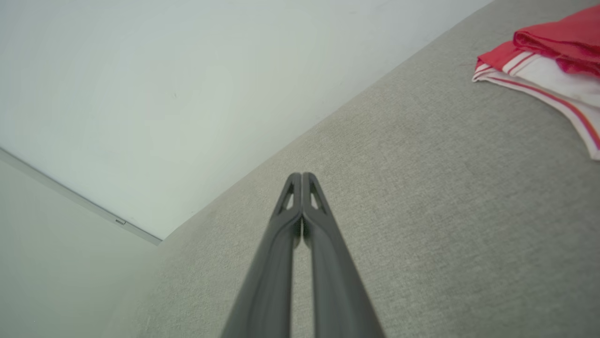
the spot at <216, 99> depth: 25.9 inches.
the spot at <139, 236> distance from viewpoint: 40.4 inches.
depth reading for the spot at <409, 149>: 9.4 inches.
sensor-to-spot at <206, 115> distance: 27.1 inches.
